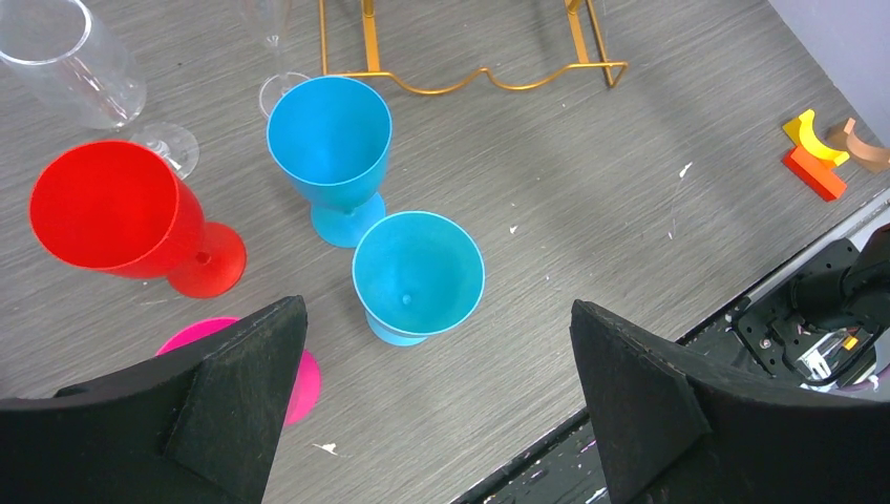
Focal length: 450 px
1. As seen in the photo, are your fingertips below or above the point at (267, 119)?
below
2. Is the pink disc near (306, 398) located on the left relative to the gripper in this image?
yep
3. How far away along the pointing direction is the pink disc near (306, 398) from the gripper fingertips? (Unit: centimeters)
7.9 cm
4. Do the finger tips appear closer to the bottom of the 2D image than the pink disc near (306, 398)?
nope
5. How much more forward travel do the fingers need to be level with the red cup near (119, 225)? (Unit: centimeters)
14.9 cm
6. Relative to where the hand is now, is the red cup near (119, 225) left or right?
left
